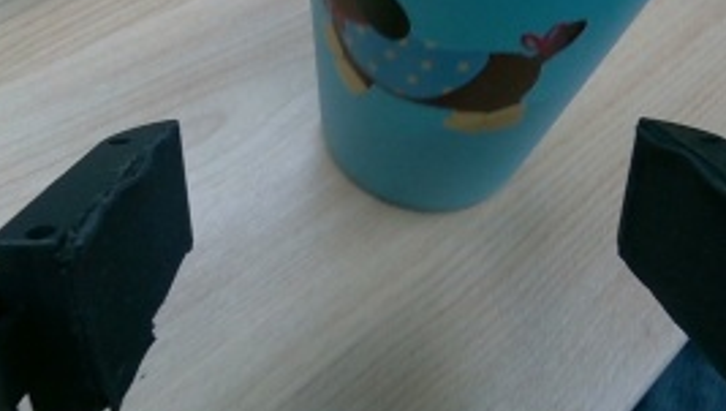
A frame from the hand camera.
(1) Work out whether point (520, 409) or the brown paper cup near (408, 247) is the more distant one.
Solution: I'd need a view that shows the brown paper cup, and this one doesn't.
